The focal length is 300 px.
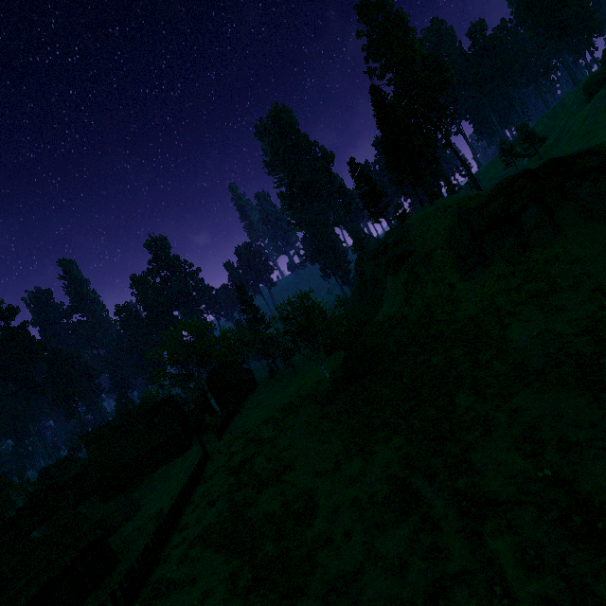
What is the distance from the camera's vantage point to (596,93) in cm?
5394

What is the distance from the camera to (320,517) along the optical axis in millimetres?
16359

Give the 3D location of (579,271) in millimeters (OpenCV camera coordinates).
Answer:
(17365, -1996, 19062)

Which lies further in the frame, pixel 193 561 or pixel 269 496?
pixel 269 496

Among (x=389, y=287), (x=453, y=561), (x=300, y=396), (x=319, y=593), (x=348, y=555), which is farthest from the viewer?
(x=389, y=287)

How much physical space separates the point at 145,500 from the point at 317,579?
33043mm

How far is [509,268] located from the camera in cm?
2398

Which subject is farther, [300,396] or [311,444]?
[300,396]

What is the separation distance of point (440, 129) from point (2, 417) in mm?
122667

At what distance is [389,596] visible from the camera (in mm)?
10430

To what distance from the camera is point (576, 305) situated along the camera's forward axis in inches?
687

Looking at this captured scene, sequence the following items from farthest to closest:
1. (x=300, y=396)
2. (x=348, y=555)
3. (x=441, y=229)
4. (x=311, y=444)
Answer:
(x=300, y=396)
(x=441, y=229)
(x=311, y=444)
(x=348, y=555)

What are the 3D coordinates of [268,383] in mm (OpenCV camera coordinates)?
(-7125, 16496, 62469)

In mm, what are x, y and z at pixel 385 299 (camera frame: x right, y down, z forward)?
(12134, -485, 44375)

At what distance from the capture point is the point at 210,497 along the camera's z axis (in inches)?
955

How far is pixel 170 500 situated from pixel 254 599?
22.0 metres

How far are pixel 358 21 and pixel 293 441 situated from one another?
7228 cm

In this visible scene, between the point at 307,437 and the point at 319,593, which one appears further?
the point at 307,437

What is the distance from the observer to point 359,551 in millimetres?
13000

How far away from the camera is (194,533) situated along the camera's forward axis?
20297 mm

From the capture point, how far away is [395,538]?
1247 centimetres

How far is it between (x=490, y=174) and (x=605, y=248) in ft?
245

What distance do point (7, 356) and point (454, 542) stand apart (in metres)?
107
